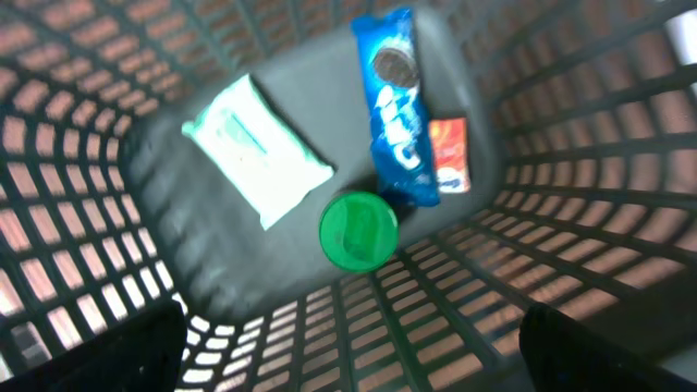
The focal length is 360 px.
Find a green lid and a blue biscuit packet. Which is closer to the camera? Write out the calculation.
Green lid: pixel (359, 233), depth ≈ 28.7 cm
Blue biscuit packet: pixel (400, 147), depth ≈ 33.9 cm
Depths: 28.7 < 33.9
Closer: green lid
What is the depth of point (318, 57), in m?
0.36
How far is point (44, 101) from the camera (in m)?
0.25
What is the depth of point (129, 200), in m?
0.34
